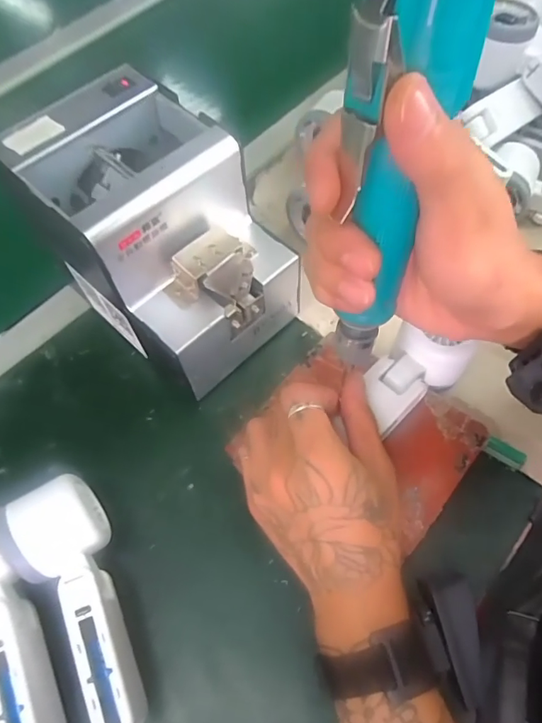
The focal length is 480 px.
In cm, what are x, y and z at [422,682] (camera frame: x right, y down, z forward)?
(8.0, 17.2, 23.1)

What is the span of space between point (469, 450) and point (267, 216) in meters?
0.307

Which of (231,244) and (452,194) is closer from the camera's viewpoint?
(452,194)

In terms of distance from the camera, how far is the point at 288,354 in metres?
0.416

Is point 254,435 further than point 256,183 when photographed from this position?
No

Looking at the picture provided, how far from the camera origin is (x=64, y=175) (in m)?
0.358

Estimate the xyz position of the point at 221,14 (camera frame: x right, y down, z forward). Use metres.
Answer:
(-0.084, -0.597, 0.921)

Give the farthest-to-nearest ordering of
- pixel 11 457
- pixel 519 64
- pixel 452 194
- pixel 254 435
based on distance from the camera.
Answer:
pixel 519 64 → pixel 11 457 → pixel 254 435 → pixel 452 194

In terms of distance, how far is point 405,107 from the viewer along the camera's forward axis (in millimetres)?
165

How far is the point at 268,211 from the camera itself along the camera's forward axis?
505 millimetres

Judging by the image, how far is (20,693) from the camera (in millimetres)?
264

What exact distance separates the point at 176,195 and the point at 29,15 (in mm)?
2268

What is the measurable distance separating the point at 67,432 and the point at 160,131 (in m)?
0.245

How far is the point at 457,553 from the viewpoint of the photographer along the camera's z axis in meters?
0.321

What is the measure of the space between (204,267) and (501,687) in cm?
44.3

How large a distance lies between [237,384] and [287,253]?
11.3 centimetres

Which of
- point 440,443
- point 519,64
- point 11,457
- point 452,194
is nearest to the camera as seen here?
point 452,194

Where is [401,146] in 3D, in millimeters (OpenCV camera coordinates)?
(46, -73, 174)

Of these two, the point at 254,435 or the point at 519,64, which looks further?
the point at 519,64

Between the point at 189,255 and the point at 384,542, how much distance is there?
0.229m

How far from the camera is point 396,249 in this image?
219mm

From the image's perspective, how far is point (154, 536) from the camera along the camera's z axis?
0.348 metres

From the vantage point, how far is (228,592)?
32.8cm
